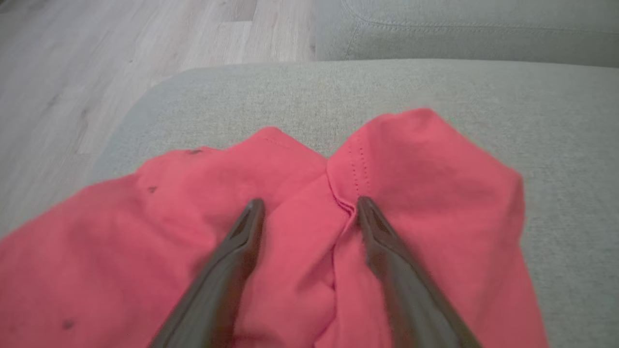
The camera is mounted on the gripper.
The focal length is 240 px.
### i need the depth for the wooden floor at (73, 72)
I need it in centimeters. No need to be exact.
about 83 cm

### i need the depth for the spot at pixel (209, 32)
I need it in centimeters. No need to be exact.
about 88 cm

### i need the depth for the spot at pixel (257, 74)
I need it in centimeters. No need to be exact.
about 23 cm

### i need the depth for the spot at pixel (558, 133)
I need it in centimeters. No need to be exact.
about 16 cm

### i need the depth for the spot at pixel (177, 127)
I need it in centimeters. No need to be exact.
about 20 cm

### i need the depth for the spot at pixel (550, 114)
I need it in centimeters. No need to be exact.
about 17 cm

